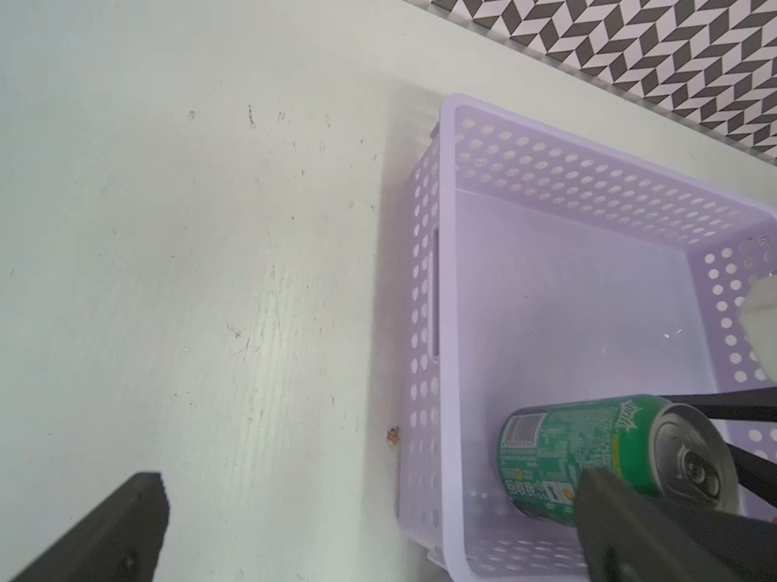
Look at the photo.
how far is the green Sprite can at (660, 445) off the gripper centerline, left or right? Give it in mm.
right by 147 millimetres
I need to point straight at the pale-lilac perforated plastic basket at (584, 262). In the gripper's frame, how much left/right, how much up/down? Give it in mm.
right by 211 millimetres and down by 105 millimetres
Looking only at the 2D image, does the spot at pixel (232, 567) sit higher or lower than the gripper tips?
lower
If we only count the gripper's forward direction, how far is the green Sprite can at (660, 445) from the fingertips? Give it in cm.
8 centimetres
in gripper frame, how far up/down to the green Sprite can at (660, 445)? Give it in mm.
down by 86 millimetres
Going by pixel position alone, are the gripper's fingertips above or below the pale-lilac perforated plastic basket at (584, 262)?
below
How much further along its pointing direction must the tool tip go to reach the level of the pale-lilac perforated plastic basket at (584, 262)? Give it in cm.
27 centimetres
